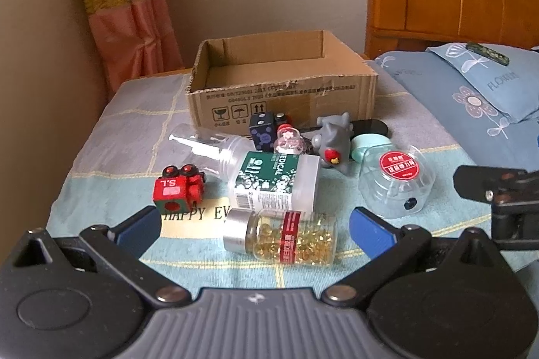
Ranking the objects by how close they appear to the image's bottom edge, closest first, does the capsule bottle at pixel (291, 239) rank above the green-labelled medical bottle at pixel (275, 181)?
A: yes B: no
A

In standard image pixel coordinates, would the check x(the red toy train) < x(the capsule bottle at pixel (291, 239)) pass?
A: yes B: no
A

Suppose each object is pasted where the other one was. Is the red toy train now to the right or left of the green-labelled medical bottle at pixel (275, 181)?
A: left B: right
B

